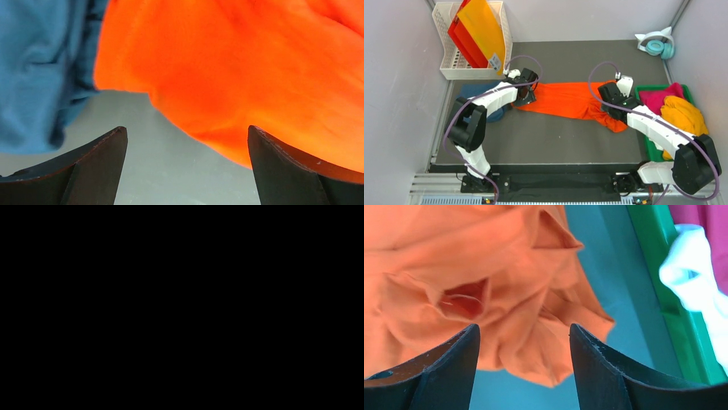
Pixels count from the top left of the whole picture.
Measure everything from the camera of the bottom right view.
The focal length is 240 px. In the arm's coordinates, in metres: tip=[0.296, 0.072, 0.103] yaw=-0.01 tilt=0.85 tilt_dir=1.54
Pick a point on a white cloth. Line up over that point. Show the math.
White cloth: pixel (694, 272)
Where the gripper would land: (523, 319)
Error right in the picture ≈ 0.118 m
Error up in the picture ≈ 0.037 m
Picture right, in the arm's axes = (cos(yaw), sin(yaw)) = (cos(-0.01), sin(-0.01)) = (1.000, -0.010)
Picture up, in the arm's axes = (-sin(yaw), cos(yaw)) = (0.010, 1.000)
Move = error right × picture right + error up × picture up = 0.118 × (1.000, -0.010) + 0.037 × (0.010, 1.000) = (0.118, 0.036) m
New position = tip + move = (0.296, 0.072) + (0.118, 0.036) = (0.414, 0.108) m
Length of the move = √(0.118² + 0.036²) = 0.123 m
Lined up to begin with (within 0.02 m)? 0.123 ≥ 0.02, so no
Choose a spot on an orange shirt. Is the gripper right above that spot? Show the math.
Orange shirt: pixel (487, 269)
Where the gripper would land: (523, 319)
Error right in the picture ≈ -0.029 m
Error up in the picture ≈ 0.040 m
Picture right, in the arm's axes = (cos(yaw), sin(yaw)) = (cos(-0.01), sin(-0.01)) = (1.000, -0.010)
Picture up, in the arm's axes = (-sin(yaw), cos(yaw)) = (0.010, 1.000)
Move = error right × picture right + error up × picture up = -0.029 × (1.000, -0.010) + 0.040 × (0.010, 1.000) = (-0.029, 0.040) m
New position = tip + move = (0.296, 0.072) + (-0.029, 0.040) = (0.267, 0.112) m
Length of the move = √((-0.029)² + 0.040²) = 0.049 m
Lined up (within 0.02 m)? 0.049 ≥ 0.02, so no
